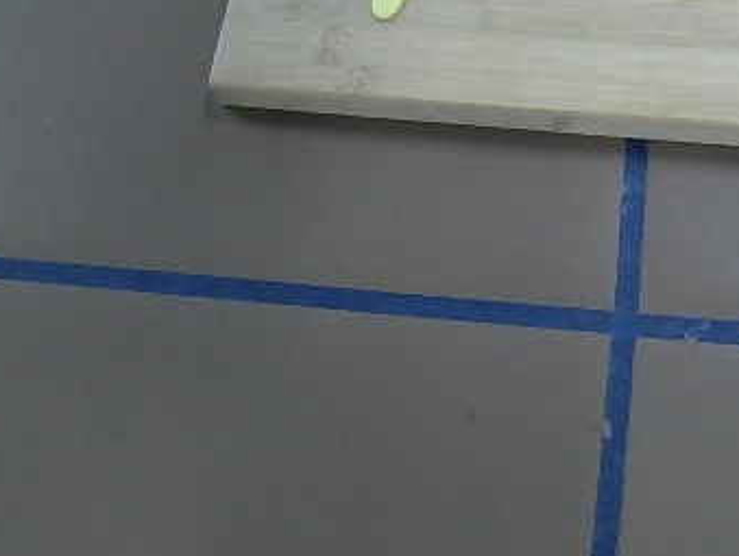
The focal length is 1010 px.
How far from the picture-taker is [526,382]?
0.40 meters

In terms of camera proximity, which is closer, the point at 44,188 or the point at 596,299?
the point at 596,299

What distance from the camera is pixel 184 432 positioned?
42.0 centimetres

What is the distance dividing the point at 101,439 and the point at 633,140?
0.26 meters

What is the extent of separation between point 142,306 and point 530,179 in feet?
0.57

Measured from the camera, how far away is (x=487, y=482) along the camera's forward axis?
15.24 inches

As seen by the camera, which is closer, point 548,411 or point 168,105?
point 548,411

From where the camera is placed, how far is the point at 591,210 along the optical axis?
1.381ft

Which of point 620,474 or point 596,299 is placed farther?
point 596,299

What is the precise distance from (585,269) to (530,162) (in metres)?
0.06

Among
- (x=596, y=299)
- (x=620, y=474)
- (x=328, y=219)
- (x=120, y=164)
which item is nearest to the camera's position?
(x=620, y=474)

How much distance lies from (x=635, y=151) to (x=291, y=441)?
18.9 centimetres

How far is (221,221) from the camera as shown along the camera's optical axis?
45.3 centimetres

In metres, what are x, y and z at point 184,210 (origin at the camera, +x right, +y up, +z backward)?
(-0.080, 0.029, -0.459)

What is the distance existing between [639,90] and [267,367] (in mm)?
193

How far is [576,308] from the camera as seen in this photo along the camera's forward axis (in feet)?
1.33

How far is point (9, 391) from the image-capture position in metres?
0.44

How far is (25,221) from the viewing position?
472 millimetres

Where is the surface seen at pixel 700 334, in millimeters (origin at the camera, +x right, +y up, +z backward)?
(133, -22, -392)

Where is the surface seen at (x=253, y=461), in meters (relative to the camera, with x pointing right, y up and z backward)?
(-0.046, -0.074, -0.410)

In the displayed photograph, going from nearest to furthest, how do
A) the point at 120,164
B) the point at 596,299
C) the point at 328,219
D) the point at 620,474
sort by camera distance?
the point at 620,474 → the point at 596,299 → the point at 328,219 → the point at 120,164

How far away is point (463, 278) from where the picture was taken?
1.381ft

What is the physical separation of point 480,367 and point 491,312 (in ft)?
0.08
